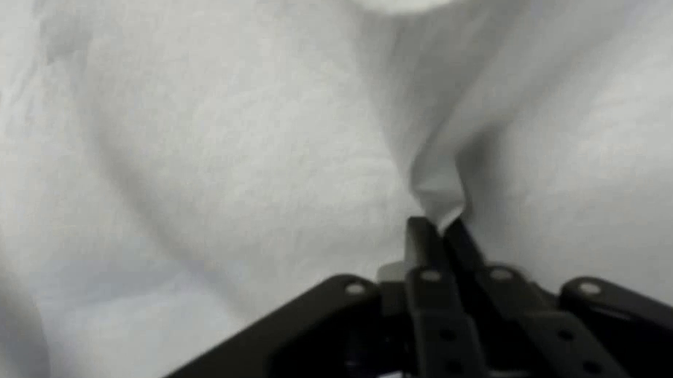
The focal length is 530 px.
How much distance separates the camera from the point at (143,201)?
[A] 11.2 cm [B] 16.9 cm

B

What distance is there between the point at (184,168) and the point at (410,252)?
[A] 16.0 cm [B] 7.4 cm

B

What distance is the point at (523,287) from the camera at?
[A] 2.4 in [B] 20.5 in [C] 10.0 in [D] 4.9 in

D

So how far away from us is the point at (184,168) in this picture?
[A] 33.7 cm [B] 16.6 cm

B

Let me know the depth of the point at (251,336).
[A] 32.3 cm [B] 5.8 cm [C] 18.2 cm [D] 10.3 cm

D

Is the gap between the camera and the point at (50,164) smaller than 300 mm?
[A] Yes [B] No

A

